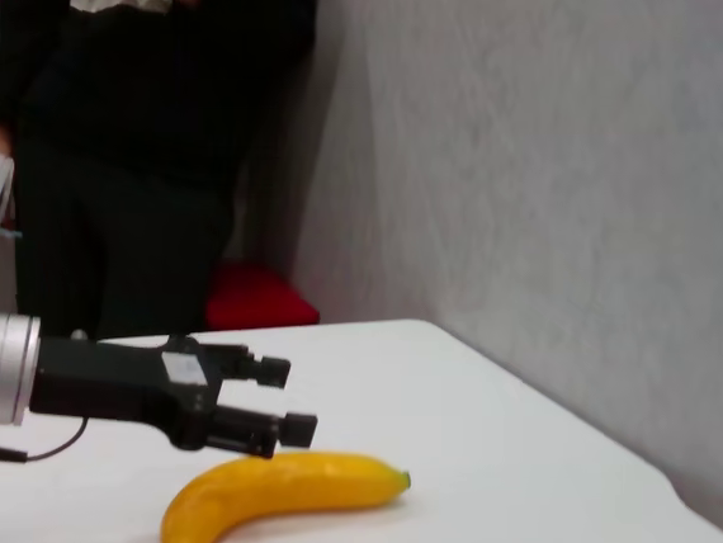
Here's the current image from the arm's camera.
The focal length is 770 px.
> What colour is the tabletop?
The tabletop is white.
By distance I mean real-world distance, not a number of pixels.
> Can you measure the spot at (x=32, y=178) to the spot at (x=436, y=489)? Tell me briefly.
Estimated: 38.7 in.
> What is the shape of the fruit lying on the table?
Elongated and curved
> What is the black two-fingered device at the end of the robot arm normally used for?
It is normally used for grasping and holding objects.
